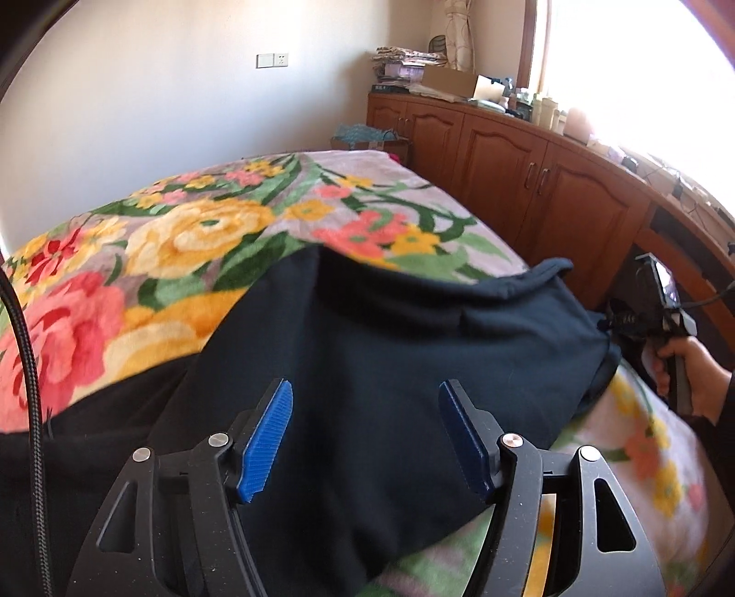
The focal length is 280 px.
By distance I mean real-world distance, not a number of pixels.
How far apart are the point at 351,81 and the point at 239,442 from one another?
1.82 m

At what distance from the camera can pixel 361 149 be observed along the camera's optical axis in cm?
117.5

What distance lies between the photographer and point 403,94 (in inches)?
44.86

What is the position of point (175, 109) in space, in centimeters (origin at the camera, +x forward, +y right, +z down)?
(88.1, -97.2, -103.1)

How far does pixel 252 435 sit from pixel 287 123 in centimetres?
166.7

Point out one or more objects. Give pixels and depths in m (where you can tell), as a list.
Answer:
- black cable (28, 368)
- floral blanket (193, 230)
- wooden cabinet (528, 170): 0.788 m

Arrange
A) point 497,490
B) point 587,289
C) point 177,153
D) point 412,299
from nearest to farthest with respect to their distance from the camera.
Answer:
point 497,490
point 412,299
point 587,289
point 177,153

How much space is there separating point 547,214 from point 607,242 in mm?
240

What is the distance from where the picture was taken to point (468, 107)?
870 millimetres

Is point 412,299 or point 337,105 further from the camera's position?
point 337,105

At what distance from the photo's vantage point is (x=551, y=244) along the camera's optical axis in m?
0.83

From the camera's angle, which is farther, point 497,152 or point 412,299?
point 497,152

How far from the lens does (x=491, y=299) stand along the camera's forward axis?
296mm

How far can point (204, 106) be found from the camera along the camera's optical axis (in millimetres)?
961

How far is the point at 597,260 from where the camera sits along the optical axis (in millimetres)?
684

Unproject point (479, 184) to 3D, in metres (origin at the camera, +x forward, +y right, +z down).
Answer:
(1.011, 0.447, -0.533)

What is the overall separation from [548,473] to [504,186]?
1099 millimetres

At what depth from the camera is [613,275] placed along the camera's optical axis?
64.3 centimetres
